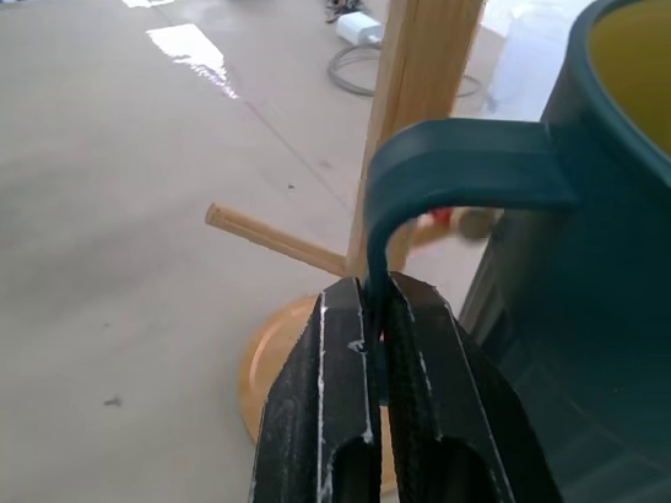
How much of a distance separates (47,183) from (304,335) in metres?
0.369

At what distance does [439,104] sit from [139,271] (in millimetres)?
249

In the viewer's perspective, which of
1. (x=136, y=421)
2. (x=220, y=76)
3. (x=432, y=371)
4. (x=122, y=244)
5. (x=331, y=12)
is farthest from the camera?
(x=331, y=12)

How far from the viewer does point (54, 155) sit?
0.389 m

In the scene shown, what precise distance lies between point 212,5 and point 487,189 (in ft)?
2.153

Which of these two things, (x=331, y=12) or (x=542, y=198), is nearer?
(x=542, y=198)

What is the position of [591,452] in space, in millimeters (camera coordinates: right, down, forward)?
(46, 36, 89)

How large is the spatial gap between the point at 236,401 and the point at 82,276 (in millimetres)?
137

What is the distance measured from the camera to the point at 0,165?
37.4cm

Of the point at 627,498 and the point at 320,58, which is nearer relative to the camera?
the point at 627,498

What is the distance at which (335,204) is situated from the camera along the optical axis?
38.0 cm

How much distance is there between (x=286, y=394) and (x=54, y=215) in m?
0.347

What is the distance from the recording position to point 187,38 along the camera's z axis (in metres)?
0.548

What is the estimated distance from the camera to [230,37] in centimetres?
56.3

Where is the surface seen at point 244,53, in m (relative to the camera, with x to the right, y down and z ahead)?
(-0.104, -0.226, 0.540)

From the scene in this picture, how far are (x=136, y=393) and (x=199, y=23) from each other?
47.8 centimetres

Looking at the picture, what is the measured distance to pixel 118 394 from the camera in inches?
10.54

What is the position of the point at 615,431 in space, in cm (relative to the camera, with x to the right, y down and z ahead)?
(5.0, 3.2, 8.7)

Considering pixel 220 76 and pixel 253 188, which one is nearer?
pixel 253 188

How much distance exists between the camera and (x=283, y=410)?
65 mm

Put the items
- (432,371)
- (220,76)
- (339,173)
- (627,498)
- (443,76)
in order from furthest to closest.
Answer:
(220,76) > (339,173) > (443,76) > (627,498) > (432,371)

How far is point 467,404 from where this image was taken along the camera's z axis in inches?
2.53

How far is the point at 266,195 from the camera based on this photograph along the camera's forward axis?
0.380 meters
